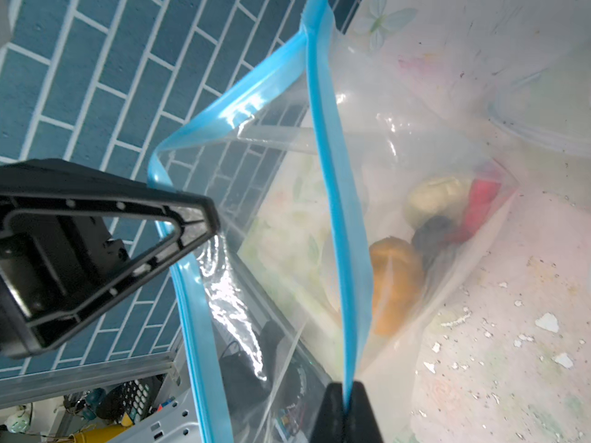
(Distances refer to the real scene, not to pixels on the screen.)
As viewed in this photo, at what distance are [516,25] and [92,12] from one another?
522 mm

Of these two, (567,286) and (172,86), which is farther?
(172,86)

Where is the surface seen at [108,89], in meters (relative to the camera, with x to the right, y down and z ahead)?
(-0.244, -0.166, 0.458)

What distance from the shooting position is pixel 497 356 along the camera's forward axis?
0.324 metres

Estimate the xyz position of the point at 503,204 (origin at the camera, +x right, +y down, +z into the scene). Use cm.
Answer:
(24.8, -1.8, 33.7)

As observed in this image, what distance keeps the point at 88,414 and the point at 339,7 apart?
102.0 centimetres

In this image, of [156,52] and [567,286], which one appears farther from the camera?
[156,52]

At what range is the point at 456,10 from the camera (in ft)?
1.365

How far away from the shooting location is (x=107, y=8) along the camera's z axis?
1.367 ft

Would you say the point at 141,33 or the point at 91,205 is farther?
the point at 141,33

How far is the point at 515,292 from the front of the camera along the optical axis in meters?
0.319

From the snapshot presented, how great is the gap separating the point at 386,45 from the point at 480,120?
0.207m

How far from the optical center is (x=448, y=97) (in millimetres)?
405

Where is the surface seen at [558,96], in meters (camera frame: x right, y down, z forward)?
(0.302, -0.136, 0.316)

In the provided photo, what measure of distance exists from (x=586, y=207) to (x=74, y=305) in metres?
0.418

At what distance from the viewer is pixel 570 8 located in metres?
0.319

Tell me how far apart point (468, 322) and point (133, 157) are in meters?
0.525

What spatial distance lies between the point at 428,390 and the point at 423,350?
45mm

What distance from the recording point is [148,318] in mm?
696

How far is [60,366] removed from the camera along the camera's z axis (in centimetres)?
63.5

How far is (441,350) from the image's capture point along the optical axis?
1.203 ft

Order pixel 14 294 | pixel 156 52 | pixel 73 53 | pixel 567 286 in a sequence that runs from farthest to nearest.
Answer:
pixel 156 52, pixel 73 53, pixel 567 286, pixel 14 294

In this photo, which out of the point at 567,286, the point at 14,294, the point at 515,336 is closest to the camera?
the point at 14,294
